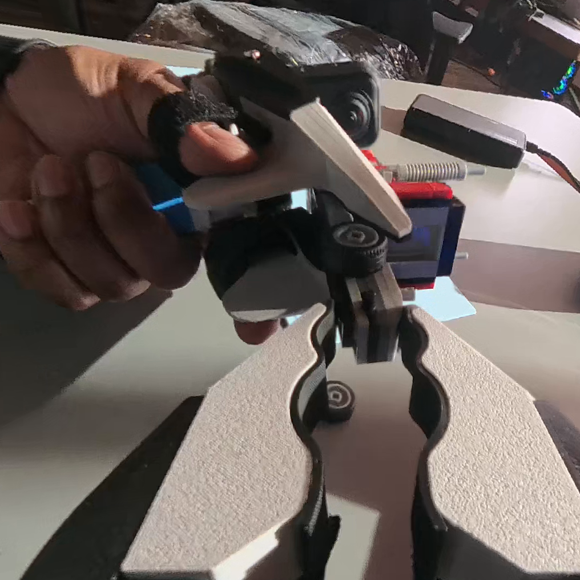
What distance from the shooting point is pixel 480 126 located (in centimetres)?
47.9

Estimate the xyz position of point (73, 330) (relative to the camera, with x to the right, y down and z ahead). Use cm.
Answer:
(-9.9, 2.3, 24.3)

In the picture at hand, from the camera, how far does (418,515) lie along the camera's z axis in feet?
0.237

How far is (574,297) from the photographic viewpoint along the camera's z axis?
0.317m

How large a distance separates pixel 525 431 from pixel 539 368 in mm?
211

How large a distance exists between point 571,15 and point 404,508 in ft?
5.060

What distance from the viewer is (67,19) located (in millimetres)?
1682

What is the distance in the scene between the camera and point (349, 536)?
6.84 inches

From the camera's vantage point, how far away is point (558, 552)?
2.20 inches

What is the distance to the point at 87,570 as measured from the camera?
2.55 inches

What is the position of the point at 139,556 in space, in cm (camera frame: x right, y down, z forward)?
(-2.1, 3.8, 6.6)

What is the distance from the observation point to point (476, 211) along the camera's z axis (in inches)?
15.46

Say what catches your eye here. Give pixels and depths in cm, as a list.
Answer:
- black adapter [464,131]: 47.2 cm
- small black wheel [338,398]: 21.7 cm
